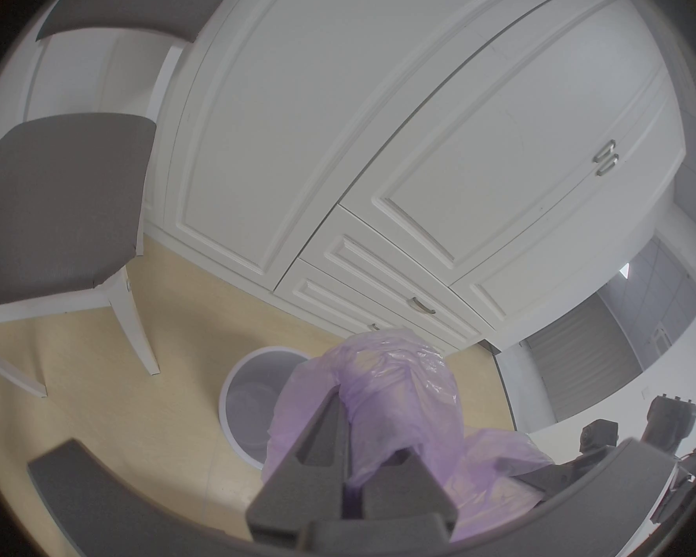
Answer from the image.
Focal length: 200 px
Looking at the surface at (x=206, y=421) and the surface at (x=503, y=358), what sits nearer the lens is the surface at (x=206, y=421).
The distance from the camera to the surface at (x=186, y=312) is 48.6 cm.
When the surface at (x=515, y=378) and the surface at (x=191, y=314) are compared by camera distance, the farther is the surface at (x=515, y=378).
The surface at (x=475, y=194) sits 37.9 cm from the camera.
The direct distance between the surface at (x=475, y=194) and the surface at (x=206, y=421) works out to 81.4 cm.
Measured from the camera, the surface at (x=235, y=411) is 42.2 cm away.
